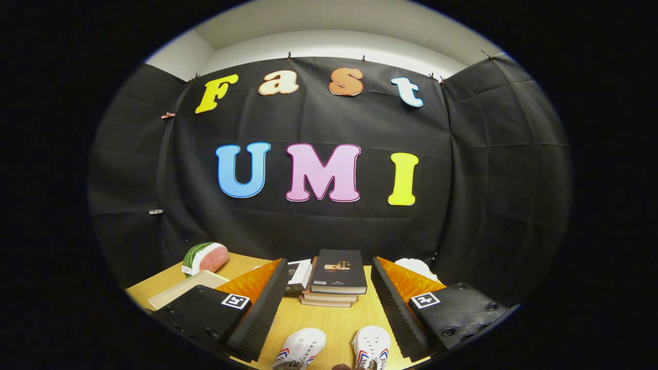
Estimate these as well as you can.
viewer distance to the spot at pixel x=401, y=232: 876 millimeters
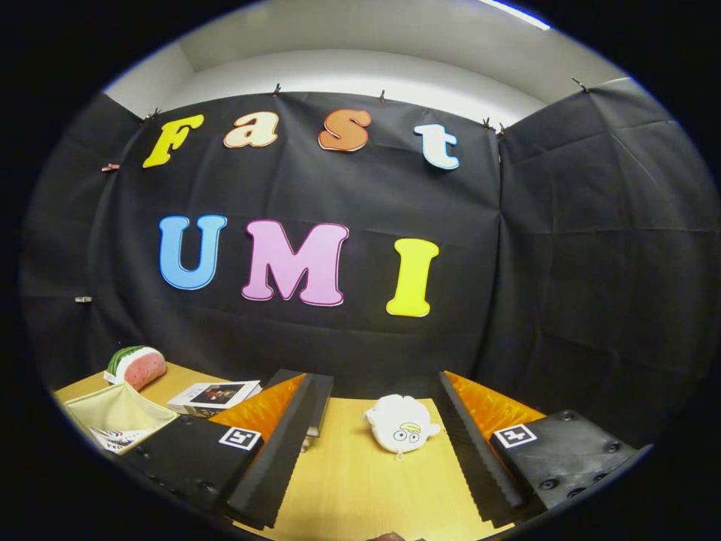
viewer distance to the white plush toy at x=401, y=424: 437 millimeters
